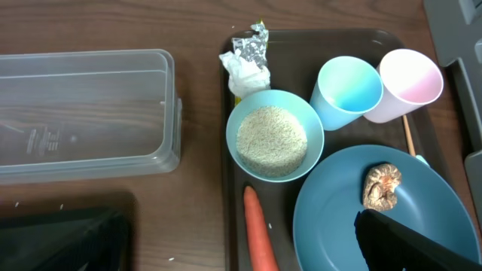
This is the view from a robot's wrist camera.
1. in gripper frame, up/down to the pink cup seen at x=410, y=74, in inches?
Up 0.2 inches
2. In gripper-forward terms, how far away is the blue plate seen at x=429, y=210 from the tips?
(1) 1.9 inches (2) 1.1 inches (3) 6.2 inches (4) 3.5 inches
3
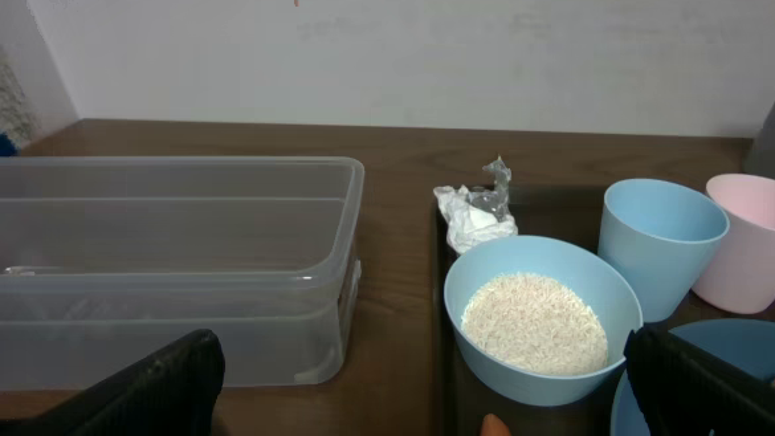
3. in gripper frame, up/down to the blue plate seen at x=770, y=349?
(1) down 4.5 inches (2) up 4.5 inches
1
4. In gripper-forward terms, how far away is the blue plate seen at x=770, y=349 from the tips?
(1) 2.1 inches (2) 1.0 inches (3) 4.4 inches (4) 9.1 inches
3
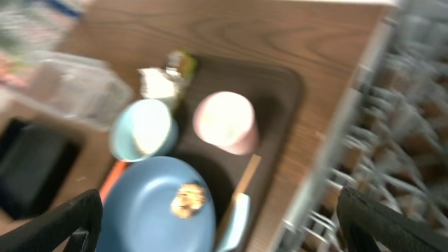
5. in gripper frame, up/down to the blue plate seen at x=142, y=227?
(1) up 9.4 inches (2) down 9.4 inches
2
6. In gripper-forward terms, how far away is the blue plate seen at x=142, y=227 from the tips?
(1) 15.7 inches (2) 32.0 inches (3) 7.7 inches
3
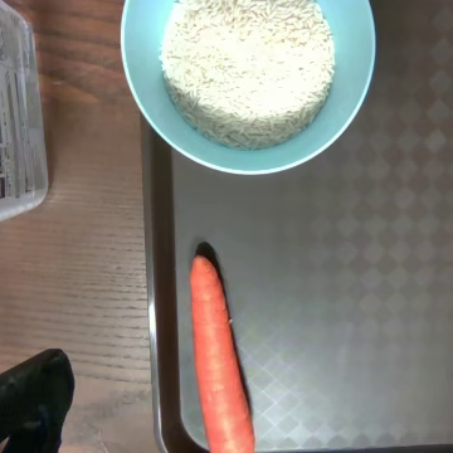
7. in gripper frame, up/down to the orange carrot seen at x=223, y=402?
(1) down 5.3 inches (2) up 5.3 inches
1
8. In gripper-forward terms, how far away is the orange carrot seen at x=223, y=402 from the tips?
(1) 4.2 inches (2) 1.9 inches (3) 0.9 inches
1
